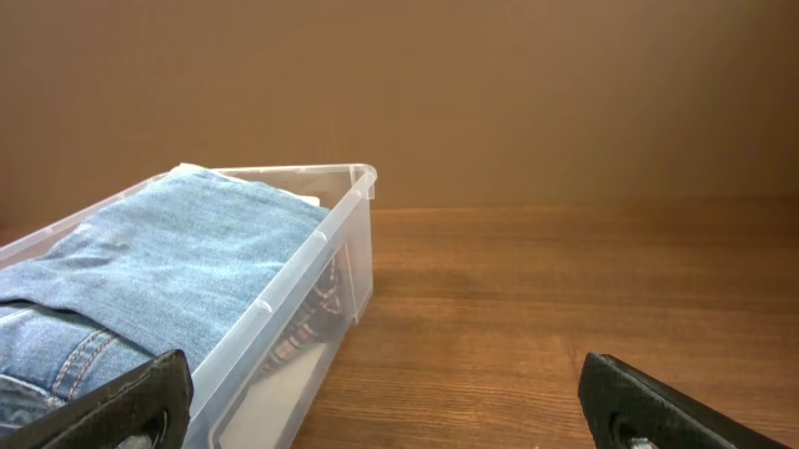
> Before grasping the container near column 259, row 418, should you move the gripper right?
No.
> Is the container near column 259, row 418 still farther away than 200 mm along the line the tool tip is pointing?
No.
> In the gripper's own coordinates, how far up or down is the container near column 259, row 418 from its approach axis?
Down 160 mm.
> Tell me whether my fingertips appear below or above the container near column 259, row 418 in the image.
Above.
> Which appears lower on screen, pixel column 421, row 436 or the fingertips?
Pixel column 421, row 436.
